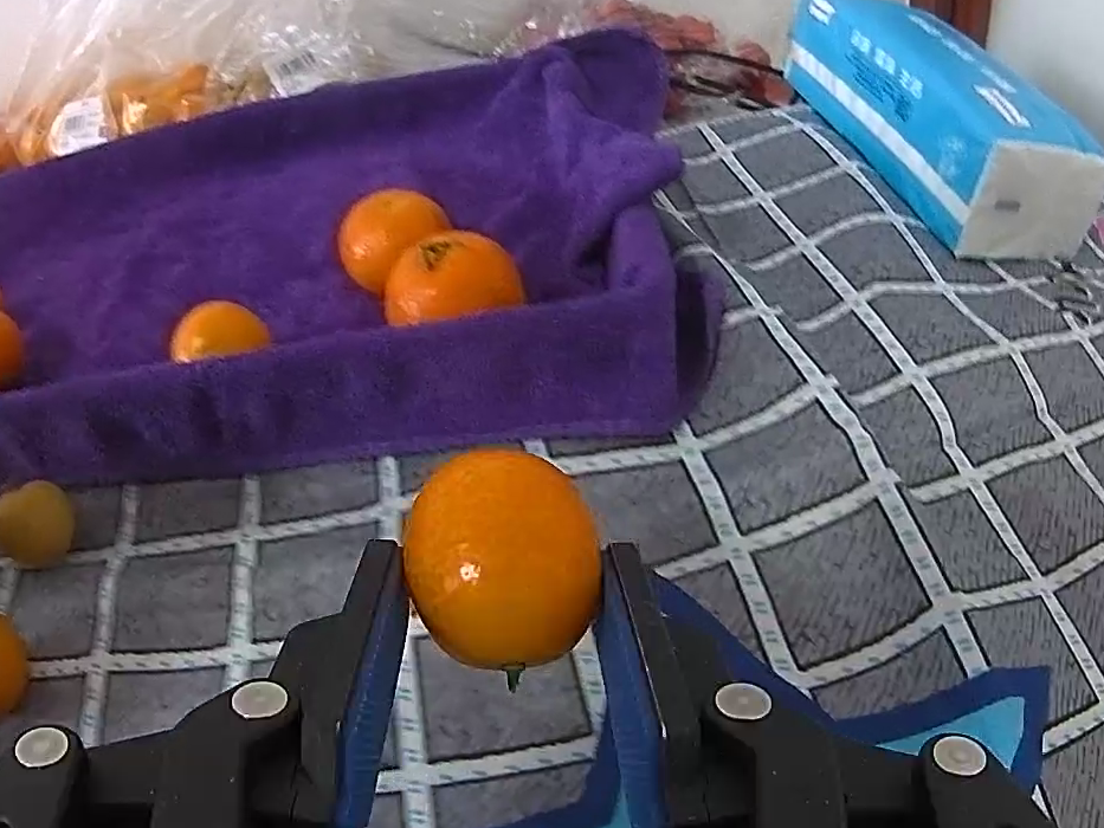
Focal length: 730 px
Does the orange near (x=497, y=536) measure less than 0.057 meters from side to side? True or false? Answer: true
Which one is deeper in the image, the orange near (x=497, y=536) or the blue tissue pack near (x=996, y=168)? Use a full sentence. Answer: Ranking the blue tissue pack near (x=996, y=168) and the orange near (x=497, y=536) by depth, the farther comes out as the blue tissue pack.
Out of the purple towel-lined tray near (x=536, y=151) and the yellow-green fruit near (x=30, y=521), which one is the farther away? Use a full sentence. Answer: Comparing the yellow-green fruit near (x=30, y=521) and the purple towel-lined tray near (x=536, y=151), the more distant object is the purple towel-lined tray.
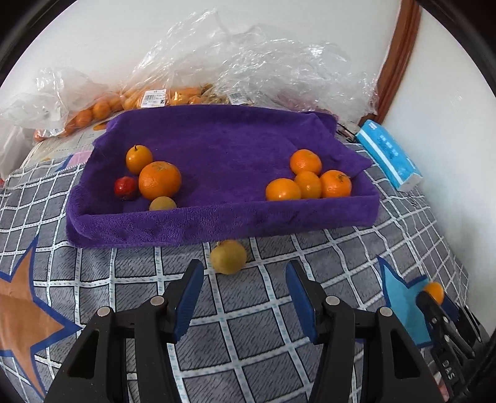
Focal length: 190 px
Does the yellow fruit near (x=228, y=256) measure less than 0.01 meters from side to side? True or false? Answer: false
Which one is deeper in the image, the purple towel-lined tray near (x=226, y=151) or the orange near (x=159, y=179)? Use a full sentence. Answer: Ranking the orange near (x=159, y=179) and the purple towel-lined tray near (x=226, y=151) by depth, the farther comes out as the purple towel-lined tray.
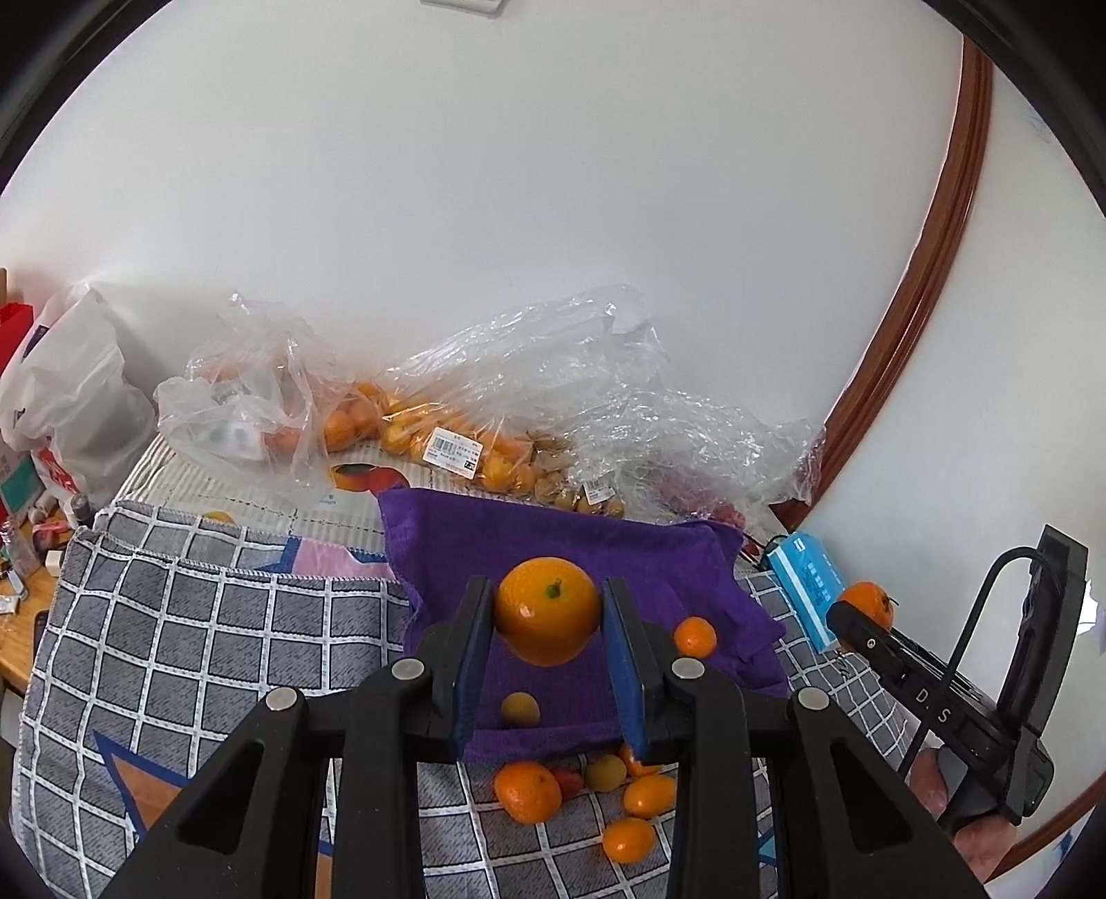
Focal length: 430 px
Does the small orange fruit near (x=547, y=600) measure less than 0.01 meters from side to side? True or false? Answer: false
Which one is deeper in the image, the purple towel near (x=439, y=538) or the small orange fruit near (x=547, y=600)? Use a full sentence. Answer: Ranking the small orange fruit near (x=547, y=600) and the purple towel near (x=439, y=538) by depth, the farther comes out as the purple towel.
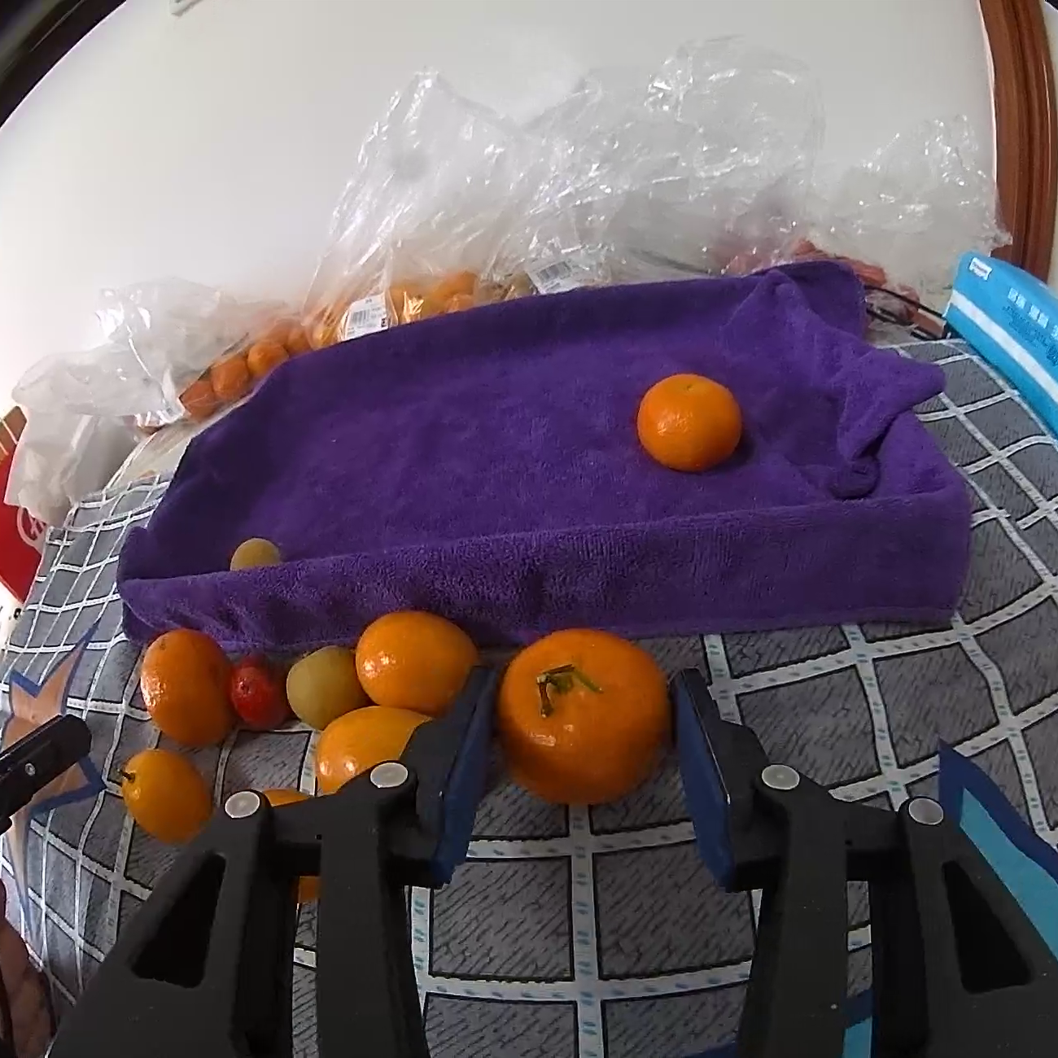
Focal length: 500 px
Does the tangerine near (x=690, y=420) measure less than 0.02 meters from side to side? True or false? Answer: false
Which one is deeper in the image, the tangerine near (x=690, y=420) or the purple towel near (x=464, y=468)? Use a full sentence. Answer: Ranking the purple towel near (x=464, y=468) and the tangerine near (x=690, y=420) by depth, the farther comes out as the purple towel.
